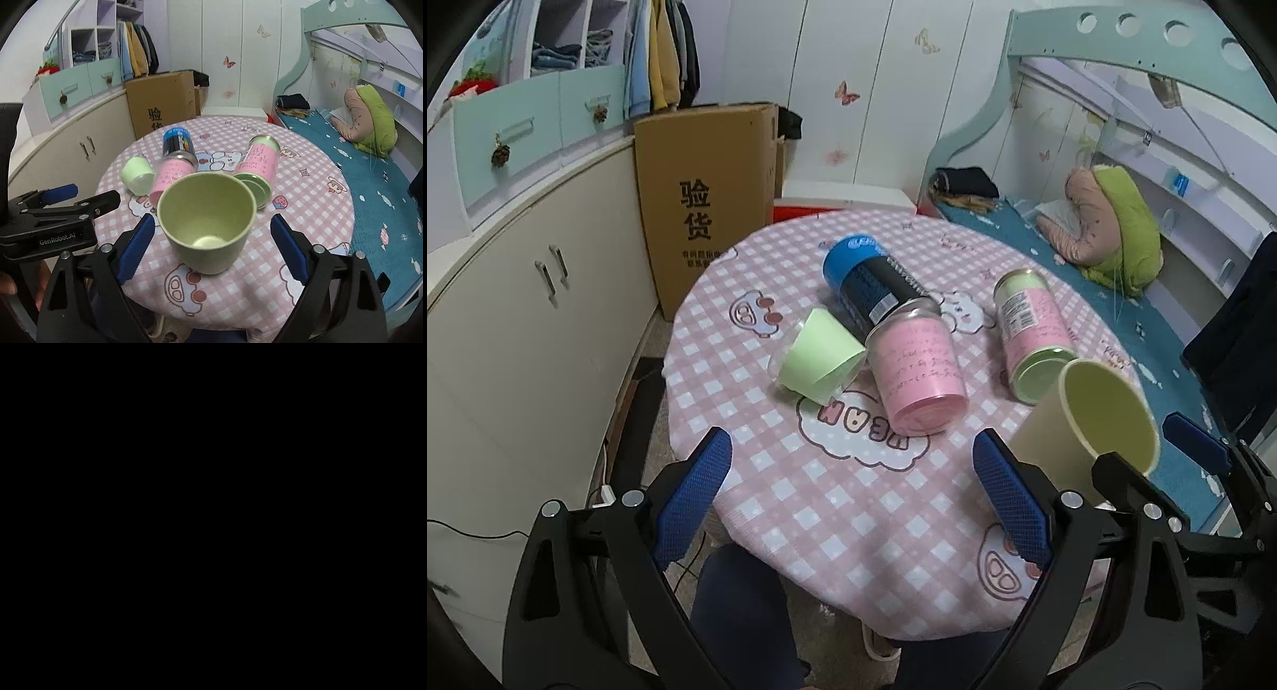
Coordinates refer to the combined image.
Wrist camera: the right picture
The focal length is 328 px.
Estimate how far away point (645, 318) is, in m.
1.058
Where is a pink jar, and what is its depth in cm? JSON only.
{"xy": [919, 372], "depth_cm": 19.8}
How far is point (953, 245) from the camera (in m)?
0.465
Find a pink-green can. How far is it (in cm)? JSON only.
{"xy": [1032, 328], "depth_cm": 24.3}
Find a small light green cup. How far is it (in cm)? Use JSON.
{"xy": [817, 358], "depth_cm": 20.0}
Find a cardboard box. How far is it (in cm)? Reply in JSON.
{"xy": [706, 191], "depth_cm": 87.0}
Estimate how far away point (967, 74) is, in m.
1.165
